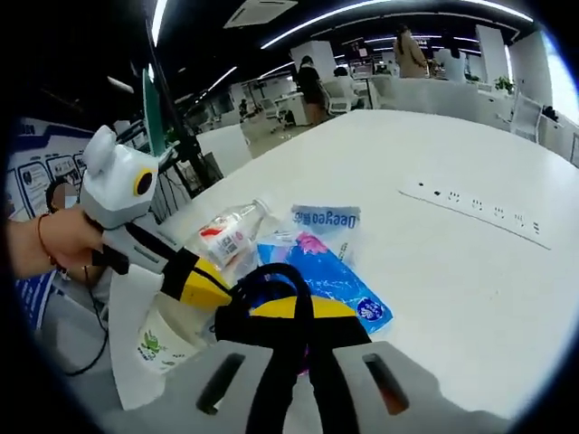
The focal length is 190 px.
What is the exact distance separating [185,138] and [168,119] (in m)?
0.091

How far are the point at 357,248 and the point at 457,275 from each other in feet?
0.406

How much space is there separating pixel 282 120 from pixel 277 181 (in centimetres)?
442.1

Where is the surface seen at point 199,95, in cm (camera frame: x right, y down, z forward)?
(-280.1, -324.9, 407.8)

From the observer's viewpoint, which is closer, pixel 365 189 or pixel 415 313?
pixel 415 313

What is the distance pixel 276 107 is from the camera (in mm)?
4159

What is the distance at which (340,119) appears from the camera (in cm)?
72.7

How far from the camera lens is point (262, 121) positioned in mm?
4559

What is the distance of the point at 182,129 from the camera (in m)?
0.482

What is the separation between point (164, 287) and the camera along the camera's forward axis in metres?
0.119

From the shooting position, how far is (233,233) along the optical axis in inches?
9.23

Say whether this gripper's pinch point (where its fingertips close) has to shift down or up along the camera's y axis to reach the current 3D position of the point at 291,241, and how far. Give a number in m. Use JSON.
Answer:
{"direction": "up", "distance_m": 0.022}

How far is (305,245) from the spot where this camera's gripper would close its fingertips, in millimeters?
74

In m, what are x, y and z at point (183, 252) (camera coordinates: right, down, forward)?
(-0.117, 0.041, 0.163)

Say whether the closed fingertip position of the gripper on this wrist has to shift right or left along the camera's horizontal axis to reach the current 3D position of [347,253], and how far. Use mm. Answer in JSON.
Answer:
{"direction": "right", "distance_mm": 40}

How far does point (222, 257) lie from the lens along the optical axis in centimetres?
23.0

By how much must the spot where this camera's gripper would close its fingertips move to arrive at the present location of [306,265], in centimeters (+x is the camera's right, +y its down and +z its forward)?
(-0.5, -0.3, 5.3)

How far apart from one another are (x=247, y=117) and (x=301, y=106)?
2042mm

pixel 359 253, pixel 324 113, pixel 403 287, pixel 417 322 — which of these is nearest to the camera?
pixel 417 322

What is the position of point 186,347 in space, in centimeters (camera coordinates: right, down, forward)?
(-10.6, 12.9, 12.2)

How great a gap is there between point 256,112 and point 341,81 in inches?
123.42

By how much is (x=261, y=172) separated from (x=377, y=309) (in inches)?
16.63

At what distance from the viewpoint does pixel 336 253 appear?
0.202 m

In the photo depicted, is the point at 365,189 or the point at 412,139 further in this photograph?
the point at 412,139

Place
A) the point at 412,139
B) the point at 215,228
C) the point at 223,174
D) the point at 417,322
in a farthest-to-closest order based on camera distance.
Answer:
the point at 223,174 > the point at 412,139 > the point at 215,228 > the point at 417,322

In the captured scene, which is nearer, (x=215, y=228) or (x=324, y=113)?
(x=215, y=228)

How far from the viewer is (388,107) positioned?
197.3 cm
